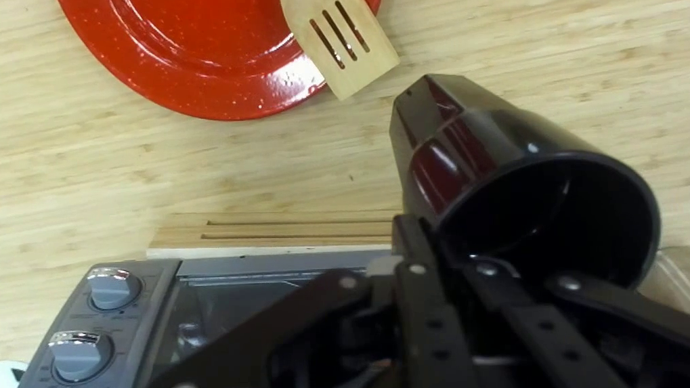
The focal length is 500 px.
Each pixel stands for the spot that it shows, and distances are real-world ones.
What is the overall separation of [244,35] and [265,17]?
24 mm

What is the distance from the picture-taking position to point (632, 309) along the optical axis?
11.2 centimetres

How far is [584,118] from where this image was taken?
45.2cm

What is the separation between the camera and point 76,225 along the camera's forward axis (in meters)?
0.499

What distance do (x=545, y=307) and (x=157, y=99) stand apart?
15.41 inches

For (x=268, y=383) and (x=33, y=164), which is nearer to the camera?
(x=268, y=383)

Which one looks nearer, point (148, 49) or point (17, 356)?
point (148, 49)

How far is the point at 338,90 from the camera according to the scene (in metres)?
0.411

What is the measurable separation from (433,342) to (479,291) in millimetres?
34

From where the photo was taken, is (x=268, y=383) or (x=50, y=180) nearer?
(x=268, y=383)

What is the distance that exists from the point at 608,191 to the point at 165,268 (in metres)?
0.356

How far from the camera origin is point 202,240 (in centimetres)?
46.4

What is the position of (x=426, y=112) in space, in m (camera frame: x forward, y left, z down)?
(0.211, -0.034, -0.035)

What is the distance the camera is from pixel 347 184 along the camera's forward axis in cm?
48.3

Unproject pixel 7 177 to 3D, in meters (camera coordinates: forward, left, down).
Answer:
(0.474, 0.326, -0.016)

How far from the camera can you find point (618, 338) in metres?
0.112

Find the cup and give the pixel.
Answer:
[455,154]

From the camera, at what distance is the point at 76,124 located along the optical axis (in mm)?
450
